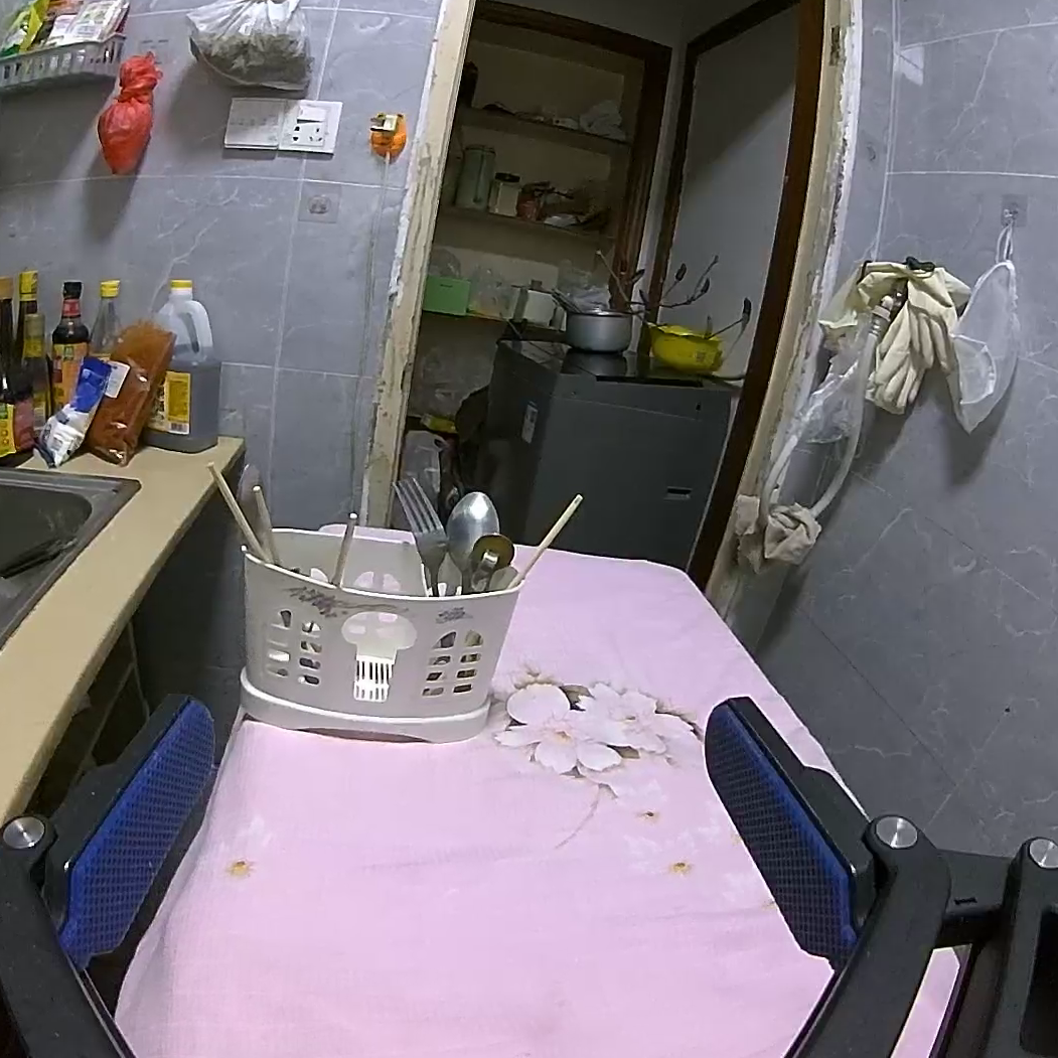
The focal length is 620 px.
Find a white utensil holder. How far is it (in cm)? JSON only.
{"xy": [371, 654], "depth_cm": 39.3}
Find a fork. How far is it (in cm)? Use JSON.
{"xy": [422, 518], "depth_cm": 43.3}
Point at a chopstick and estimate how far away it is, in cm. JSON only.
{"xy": [260, 559], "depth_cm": 38.1}
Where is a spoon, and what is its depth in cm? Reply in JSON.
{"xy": [472, 518], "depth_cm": 43.9}
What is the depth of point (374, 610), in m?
0.375
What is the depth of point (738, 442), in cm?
114.9
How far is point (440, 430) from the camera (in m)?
2.179
